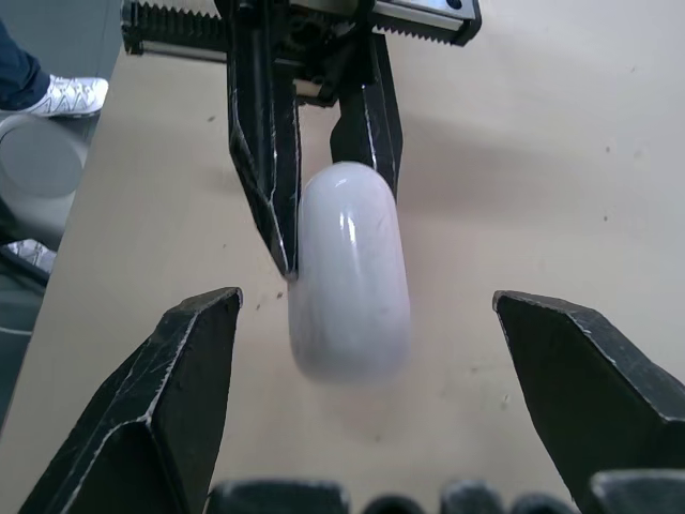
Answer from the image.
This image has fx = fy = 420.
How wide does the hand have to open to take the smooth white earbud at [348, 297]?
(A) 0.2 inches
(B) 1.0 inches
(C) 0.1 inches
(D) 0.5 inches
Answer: B
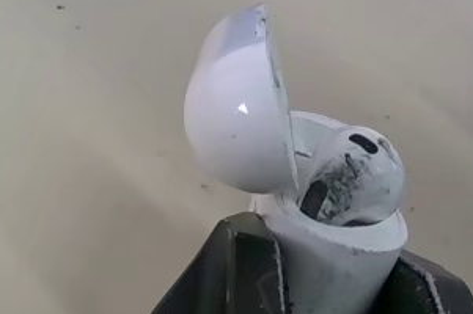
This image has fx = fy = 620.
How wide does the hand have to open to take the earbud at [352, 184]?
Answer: 0.5 inches.
